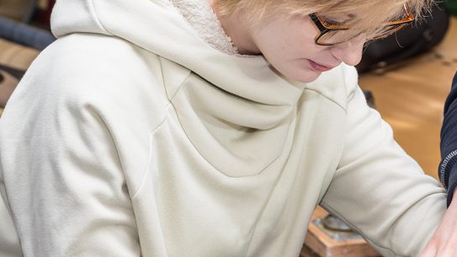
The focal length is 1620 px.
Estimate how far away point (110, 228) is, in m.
1.600
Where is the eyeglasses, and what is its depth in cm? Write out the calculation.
Position in the image: (350, 34)
Edges: (316, 34), (415, 19)
Size in pixels = √((415 - 316)² + (34 - 19)²) = 100 px
True size ≈ 10.4 cm
Distance from the camera = focal length · true size / size in pixels = 1620 · 10.4 / 100 = 168.5 cm
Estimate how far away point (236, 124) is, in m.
1.762
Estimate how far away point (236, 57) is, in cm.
172.4
